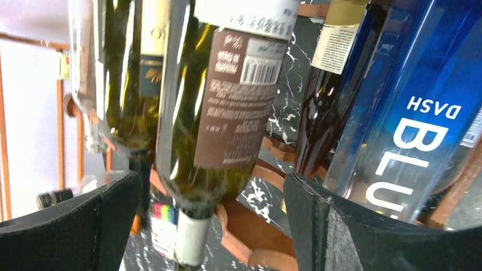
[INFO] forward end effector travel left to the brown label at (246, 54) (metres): 0.037
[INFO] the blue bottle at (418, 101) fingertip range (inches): 5.5
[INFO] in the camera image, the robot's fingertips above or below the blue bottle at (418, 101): below
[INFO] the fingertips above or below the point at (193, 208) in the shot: above
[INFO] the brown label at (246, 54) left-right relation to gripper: right
